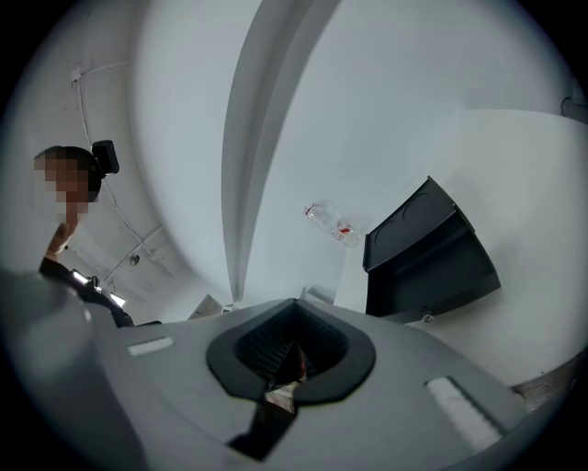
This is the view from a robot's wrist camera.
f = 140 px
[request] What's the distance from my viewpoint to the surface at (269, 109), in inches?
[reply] 17 in from the camera.
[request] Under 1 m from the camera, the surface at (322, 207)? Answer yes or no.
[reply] yes
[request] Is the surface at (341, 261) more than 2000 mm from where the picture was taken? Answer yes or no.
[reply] no
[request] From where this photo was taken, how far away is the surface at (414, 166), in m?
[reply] About 0.38 m.
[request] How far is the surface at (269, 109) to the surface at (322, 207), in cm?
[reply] About 48 cm.
